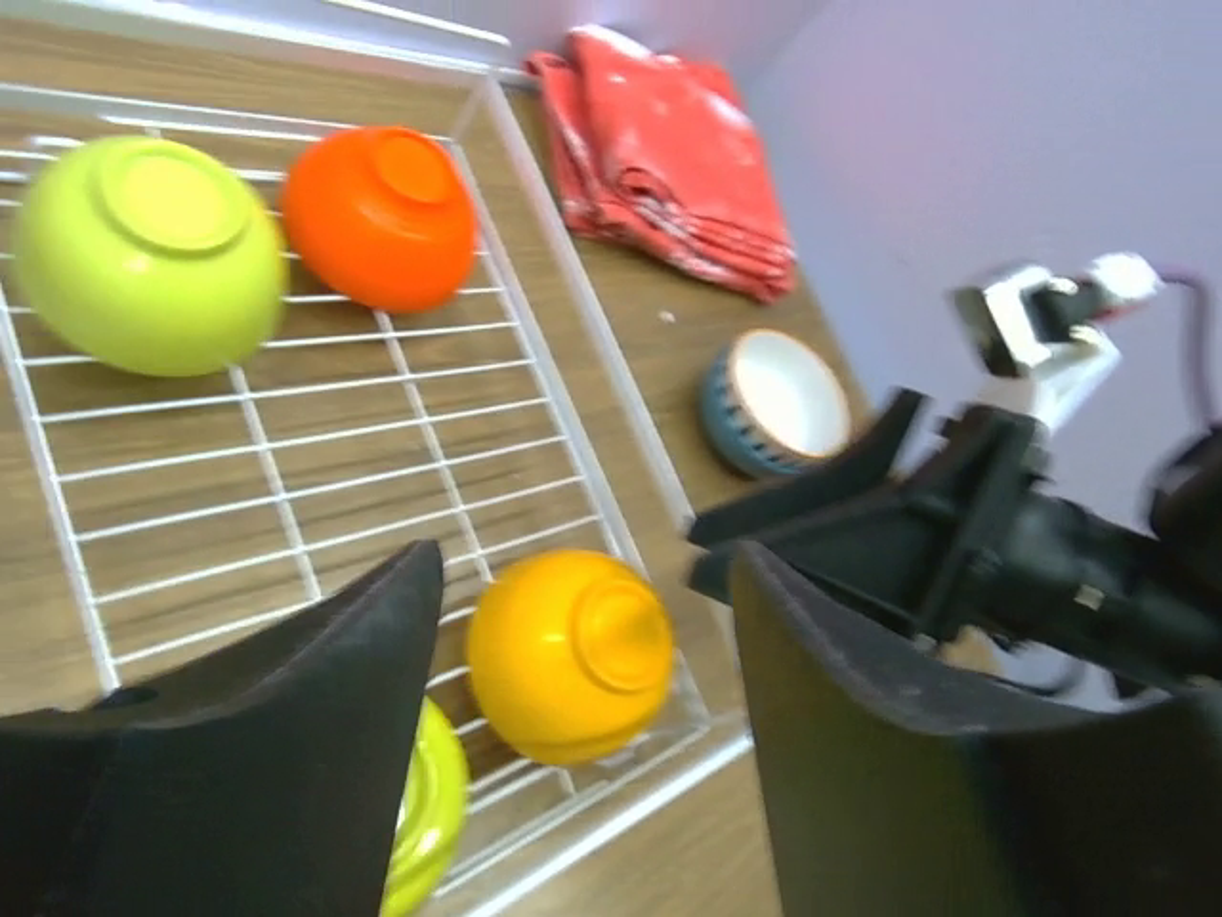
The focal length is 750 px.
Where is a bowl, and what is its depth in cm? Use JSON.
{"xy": [146, 249], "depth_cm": 31.1}
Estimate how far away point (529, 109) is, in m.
0.627
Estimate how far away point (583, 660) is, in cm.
33.9
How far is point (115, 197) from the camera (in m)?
0.303
